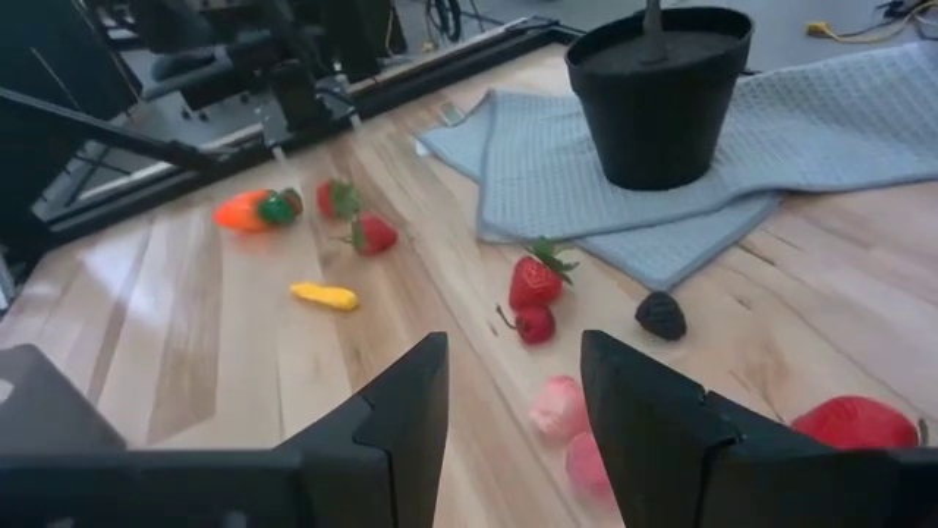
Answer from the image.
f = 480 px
tool-frame move to the grey cloth at [831, 119]: 10.3 inches to the right; 1.3 inches up; 10.9 inches forward
fingertip approach distance the strawberry at [538, 277]: 6.7 inches
the strawberry at [538, 277] sideways distance from gripper: 1.2 inches to the right
